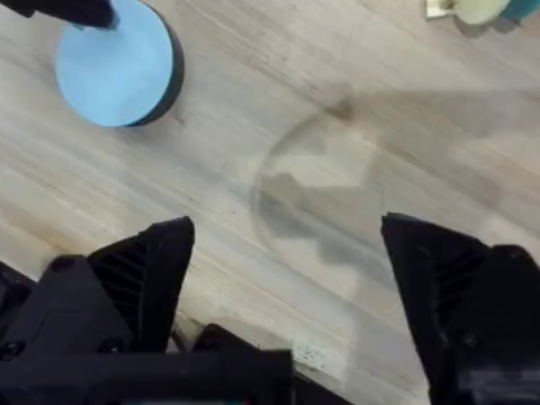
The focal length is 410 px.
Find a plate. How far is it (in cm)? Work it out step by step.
Location: (118, 69)
Opposite edges: (64, 99), (174, 36)
Size in pixels = √((174 - 64)² + (99 - 36)²) = 127 px
True size ≈ 11.9 cm
Depth = focal length · true size / size in pixels = 410 · 11.9 / 127 = 38.4 cm
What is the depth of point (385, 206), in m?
0.38
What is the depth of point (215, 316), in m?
0.43
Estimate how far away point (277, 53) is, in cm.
36.3
